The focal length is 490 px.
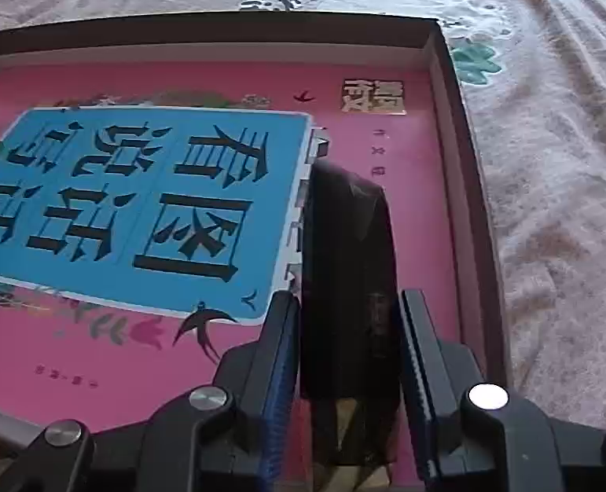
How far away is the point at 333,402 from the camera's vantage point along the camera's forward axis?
101mm

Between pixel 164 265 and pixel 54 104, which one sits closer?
pixel 164 265

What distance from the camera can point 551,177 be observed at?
0.19 m

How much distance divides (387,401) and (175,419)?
0.05 meters

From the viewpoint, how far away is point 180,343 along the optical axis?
0.15 meters

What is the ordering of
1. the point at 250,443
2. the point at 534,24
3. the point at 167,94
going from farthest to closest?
the point at 534,24 → the point at 167,94 → the point at 250,443

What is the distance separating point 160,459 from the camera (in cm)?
6.8

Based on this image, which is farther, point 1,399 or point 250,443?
point 1,399

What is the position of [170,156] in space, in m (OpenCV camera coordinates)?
(-0.058, -0.038, 0.204)

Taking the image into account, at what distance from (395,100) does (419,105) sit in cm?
1.2

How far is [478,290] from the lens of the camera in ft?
0.43

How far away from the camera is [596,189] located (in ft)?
0.62

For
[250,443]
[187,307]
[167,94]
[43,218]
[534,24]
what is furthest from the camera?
[534,24]

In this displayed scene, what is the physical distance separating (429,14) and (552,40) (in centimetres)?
9.2

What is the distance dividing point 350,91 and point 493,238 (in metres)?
0.13

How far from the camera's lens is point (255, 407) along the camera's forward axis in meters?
0.08

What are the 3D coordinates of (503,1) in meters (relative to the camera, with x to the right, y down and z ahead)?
(0.162, -0.198, 0.332)

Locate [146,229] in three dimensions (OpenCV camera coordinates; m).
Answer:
(-0.059, -0.005, 0.177)

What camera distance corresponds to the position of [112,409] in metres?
0.13

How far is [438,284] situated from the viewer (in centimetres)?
15.4

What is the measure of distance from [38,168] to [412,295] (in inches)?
7.26

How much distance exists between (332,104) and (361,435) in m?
0.17

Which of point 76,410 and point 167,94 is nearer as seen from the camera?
point 76,410
